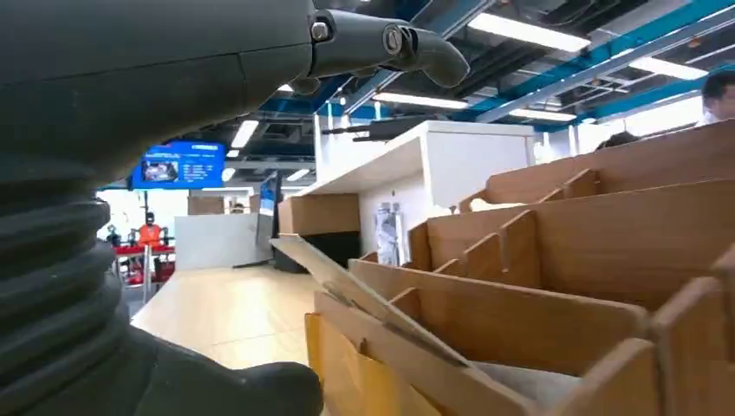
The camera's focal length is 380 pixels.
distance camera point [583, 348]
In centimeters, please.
about 9.2 centimeters
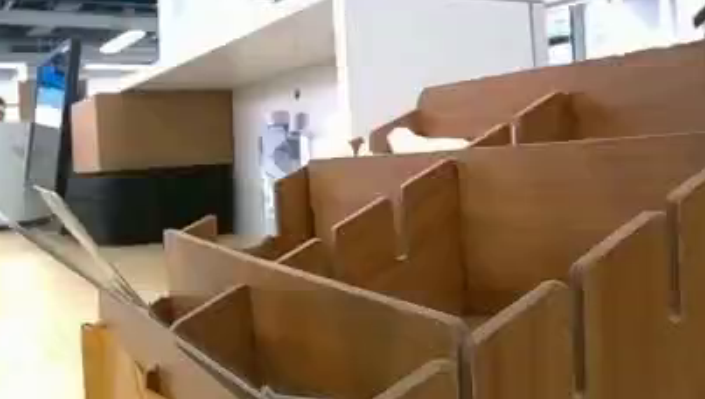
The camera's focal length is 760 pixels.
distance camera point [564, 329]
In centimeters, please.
about 12.9 centimeters
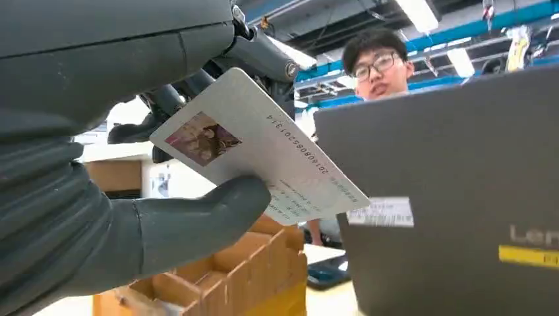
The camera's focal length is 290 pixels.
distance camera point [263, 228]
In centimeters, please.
about 32.8 centimeters
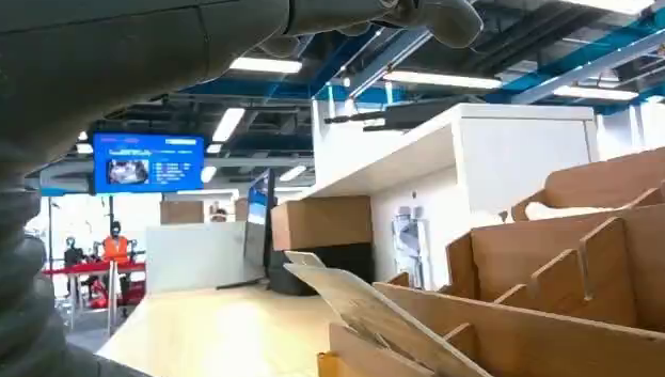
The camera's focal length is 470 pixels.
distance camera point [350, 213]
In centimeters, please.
about 109.5 centimeters
